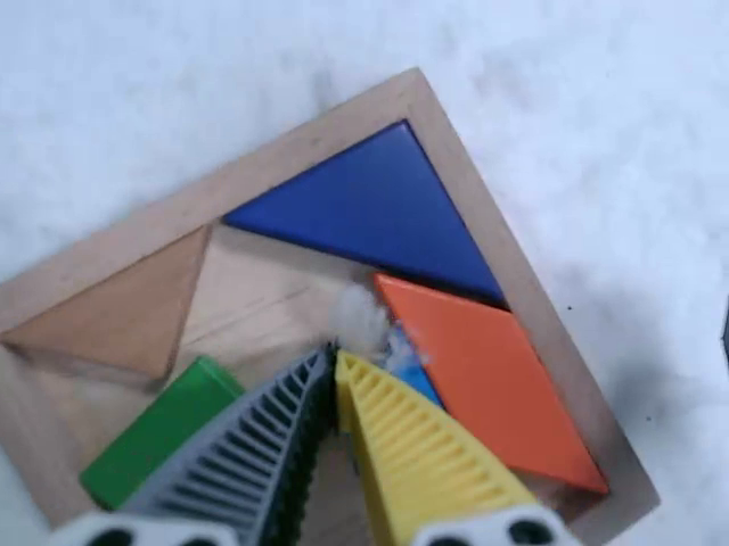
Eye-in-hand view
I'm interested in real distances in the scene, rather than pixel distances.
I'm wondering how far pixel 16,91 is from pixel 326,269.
8 centimetres

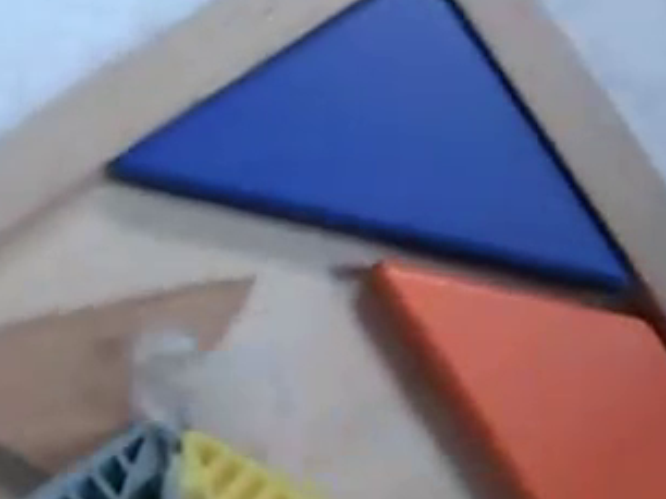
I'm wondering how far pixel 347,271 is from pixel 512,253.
2 centimetres

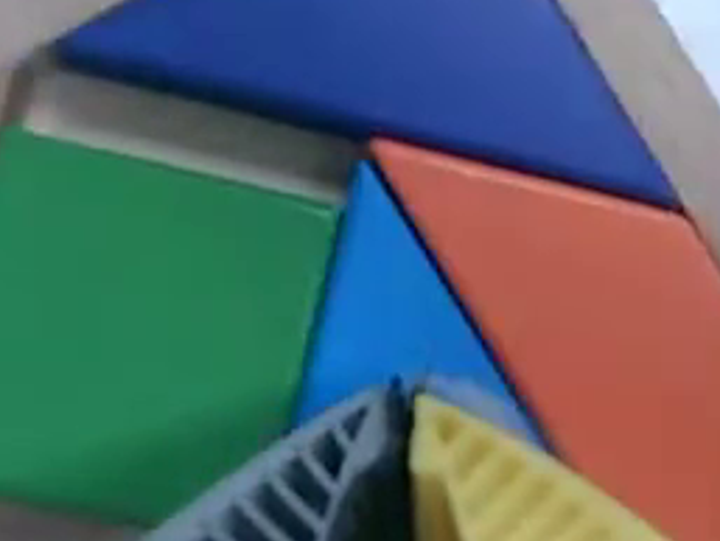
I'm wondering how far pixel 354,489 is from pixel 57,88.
6 centimetres

